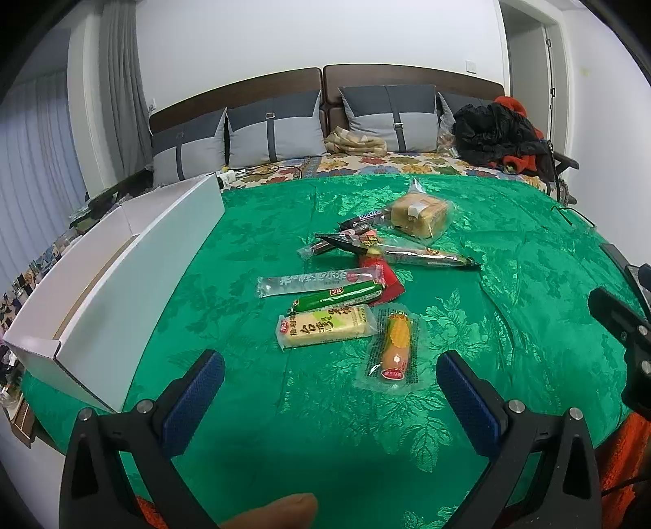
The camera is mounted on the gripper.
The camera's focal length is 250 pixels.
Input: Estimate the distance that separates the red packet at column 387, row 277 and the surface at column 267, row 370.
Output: 163 millimetres
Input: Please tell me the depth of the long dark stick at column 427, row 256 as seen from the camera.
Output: 295 millimetres
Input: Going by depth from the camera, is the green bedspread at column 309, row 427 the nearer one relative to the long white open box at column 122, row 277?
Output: Yes
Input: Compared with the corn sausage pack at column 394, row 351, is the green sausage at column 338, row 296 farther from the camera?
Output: Yes
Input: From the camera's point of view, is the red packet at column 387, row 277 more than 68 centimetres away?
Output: No
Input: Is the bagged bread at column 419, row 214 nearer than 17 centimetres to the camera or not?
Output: No
